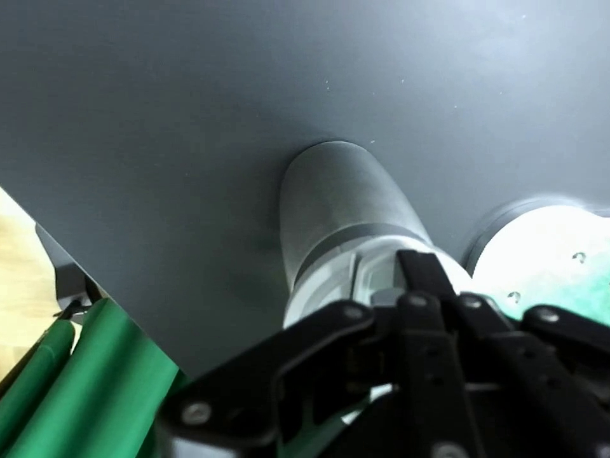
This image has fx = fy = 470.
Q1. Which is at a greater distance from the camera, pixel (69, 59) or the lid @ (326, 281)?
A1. pixel (69, 59)

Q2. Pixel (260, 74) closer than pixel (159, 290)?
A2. yep

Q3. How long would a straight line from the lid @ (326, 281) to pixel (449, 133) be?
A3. 27.3 centimetres

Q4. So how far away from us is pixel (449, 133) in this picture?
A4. 40.3 centimetres

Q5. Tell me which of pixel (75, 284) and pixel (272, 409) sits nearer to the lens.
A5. pixel (272, 409)

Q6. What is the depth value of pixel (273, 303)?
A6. 45.2 centimetres

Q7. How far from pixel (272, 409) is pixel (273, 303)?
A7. 36.6 centimetres

